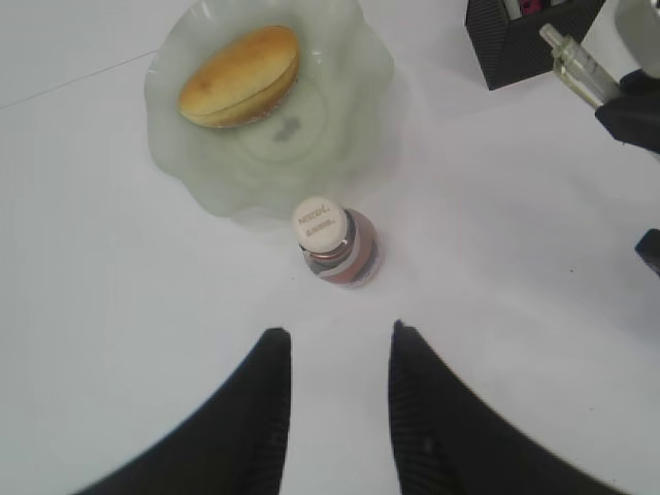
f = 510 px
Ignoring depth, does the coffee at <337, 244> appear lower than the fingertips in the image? No.
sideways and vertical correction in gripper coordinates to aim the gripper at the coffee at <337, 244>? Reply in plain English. The sideways and vertical offset from the gripper's axis to the coffee at <337, 244> is 1 millimeter right and 43 millimeters down.
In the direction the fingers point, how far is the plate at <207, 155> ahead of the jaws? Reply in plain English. Around 360 millimeters to go.
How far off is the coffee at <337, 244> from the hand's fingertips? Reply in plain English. The fingertips are 179 millimeters from the coffee at <337, 244>.
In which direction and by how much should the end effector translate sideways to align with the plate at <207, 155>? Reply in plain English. My estimate is 118 millimeters left.
